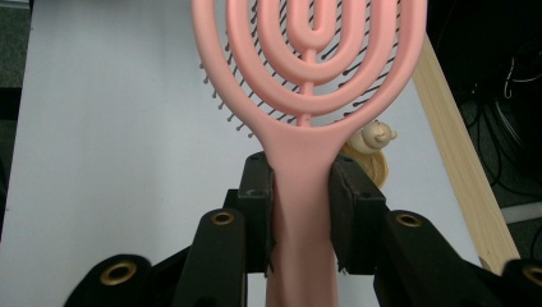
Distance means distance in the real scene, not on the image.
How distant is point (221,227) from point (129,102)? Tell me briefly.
Best guess: 28.8 cm.
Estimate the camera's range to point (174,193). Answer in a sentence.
It's roughly 28.5 cm from the lens.
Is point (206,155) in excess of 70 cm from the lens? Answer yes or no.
No.
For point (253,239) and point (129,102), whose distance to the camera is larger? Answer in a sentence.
Point (129,102) is deeper.
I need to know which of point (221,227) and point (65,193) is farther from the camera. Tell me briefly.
Point (65,193), I'd say.
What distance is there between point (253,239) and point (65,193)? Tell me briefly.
approx 26.7 cm
